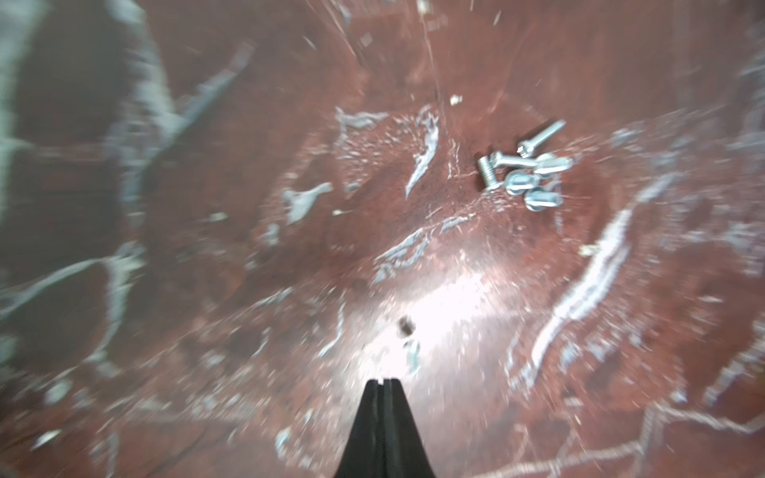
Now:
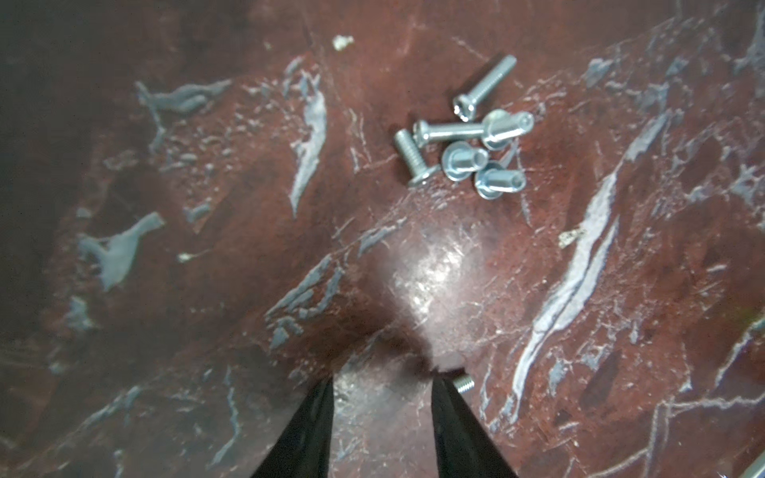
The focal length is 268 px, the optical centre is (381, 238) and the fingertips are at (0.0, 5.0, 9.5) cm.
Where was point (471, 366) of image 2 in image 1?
[503, 331]
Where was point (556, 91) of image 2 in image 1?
[589, 147]
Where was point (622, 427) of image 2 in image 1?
[619, 417]
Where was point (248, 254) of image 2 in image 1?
[373, 218]
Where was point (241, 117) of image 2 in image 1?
[388, 135]
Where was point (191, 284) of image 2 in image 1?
[337, 230]
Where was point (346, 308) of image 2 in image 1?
[425, 267]
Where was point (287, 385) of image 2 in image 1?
[377, 312]
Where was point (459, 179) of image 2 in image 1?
[515, 194]
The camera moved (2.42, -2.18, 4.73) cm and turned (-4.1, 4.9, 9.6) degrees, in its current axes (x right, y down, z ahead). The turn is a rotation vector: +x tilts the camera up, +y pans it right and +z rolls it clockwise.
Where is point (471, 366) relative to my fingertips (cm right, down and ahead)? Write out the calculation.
In image 1: (503, 331)
Lens distortion: small
Without the rotation = (503, 331) rotated by (4.1, -4.9, -9.6) degrees = (486, 289)
Disparity in y = 289 - 366 = -77 px
Pixels from centre = 289 - 238 = 51 px
Depth = (focal length * move down - pixels from centre * move ahead) / disparity = (268 * (-2.18) - 51 * 4.73) / (-77) = (-584.24 - 241.23) / (-77) = -825.47 / (-77) = 10.7 cm
Right of the camera: about 3.6 cm
Down from the camera: about 4.8 cm
Offset = (right, down, depth) - fingertips = (3.6, 4.8, 10.7) - (0.0, 5.0, 9.5) = (3.6, -0.2, 1.2) cm
Between the fingers? maybe
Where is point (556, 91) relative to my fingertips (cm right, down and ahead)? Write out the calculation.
In image 1: (589, 147)
Lens distortion: small, but non-square pixels can throw off triangulation
Depth by eye: about 9.0 cm
Right of the camera: about 5.9 cm
Down from the camera: about -4.7 cm
Offset = (right, down, depth) - fingertips = (5.9, -4.7, 9.0) - (0.0, 5.0, 9.5) = (5.9, -9.7, -0.5) cm
Between the fingers? no
